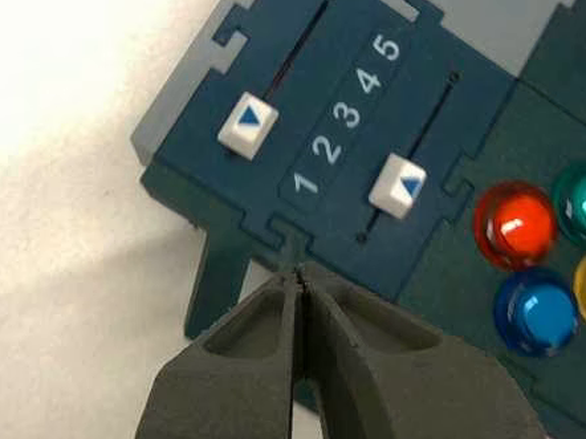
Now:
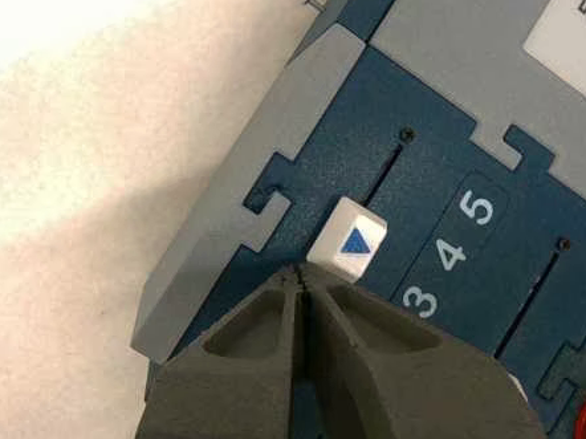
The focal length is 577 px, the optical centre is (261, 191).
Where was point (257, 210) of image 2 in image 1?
[223, 44]
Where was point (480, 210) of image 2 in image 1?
[389, 49]
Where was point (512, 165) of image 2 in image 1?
[411, 18]
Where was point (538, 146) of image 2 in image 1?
[431, 6]
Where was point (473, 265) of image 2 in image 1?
[386, 89]
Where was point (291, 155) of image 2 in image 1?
[247, 6]
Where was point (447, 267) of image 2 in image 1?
[366, 90]
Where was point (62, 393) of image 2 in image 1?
[72, 259]
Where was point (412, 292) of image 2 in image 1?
[340, 106]
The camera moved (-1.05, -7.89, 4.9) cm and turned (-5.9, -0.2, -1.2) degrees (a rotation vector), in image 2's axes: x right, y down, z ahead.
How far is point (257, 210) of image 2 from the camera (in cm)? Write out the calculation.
In image 1: (223, 44)
Lens distortion: small
Without the rotation = (223, 44) rotated by (5.9, 0.2, 1.2) degrees = (228, -22)
Disparity in y = -22 - 210 = -232 px
Pixels from centre = -22 - 191 = -213 px
Depth = (focal length · move down - pixels from centre · move ahead) / disparity = (577 · (-7.89) - (-213) · 4.9) / (-232) = (-4552.53 - (-1043.7)) / (-232) = -3508.83 / (-232) = 15.1 cm
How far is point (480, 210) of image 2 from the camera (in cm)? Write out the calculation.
In image 1: (389, 49)
Lens distortion: small
Without the rotation = (389, 49) rotated by (5.9, 0.2, 1.2) degrees = (399, -13)
Disparity in y = -13 - 210 = -223 px
Pixels from centre = -13 - 191 = -204 px
Depth = (focal length · move down - pixels from centre · move ahead) / disparity = (577 · (-7.89) - (-204) · 4.9) / (-223) = (-4552.53 - (-999.6)) / (-223) = -3552.93 / (-223) = 15.9 cm
